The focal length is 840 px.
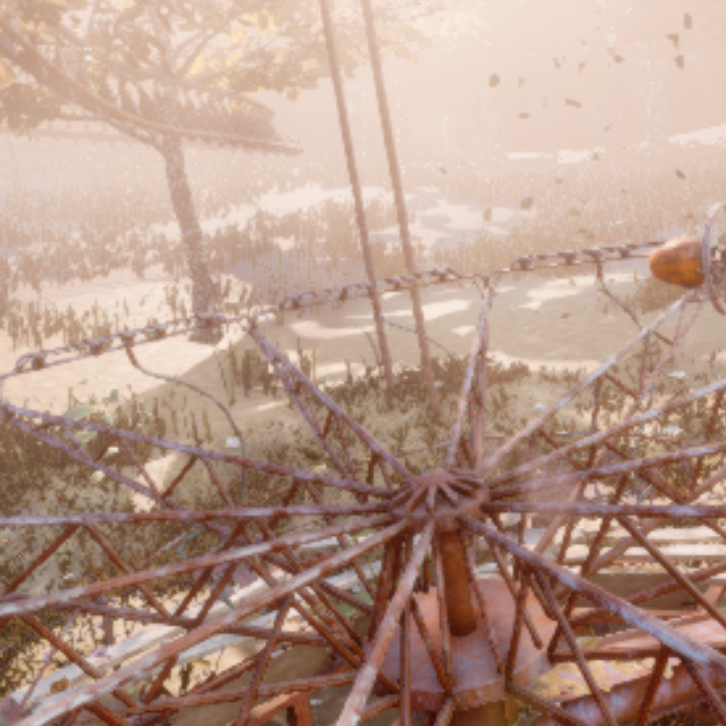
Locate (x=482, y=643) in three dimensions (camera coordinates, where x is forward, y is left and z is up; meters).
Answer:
(4.64, -0.67, -1.48)

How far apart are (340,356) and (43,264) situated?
16.3m

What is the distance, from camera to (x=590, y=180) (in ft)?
164

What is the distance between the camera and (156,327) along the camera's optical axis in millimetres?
8610

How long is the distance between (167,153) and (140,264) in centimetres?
868

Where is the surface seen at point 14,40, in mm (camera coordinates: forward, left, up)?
(20235, 7919, 7572)

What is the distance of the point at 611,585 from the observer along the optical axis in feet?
26.4

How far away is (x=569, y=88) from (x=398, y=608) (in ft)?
217

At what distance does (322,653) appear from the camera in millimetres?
8297

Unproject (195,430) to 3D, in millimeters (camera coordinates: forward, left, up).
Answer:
(17269, 3117, -1203)

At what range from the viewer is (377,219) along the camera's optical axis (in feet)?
136

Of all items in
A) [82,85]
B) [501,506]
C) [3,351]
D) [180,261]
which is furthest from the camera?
[180,261]

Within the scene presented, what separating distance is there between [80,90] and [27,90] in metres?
2.54

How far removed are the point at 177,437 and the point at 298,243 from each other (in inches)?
880

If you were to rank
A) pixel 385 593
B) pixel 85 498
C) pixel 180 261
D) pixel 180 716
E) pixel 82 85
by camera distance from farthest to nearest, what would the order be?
pixel 180 261 → pixel 82 85 → pixel 85 498 → pixel 180 716 → pixel 385 593

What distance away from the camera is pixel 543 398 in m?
16.1

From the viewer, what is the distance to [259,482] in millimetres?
15846

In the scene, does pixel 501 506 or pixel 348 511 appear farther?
pixel 348 511

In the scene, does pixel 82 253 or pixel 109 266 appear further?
pixel 82 253

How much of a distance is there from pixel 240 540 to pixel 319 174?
51.0 meters

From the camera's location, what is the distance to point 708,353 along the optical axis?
1779cm

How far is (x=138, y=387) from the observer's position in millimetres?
23515

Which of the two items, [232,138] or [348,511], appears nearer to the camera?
[348,511]
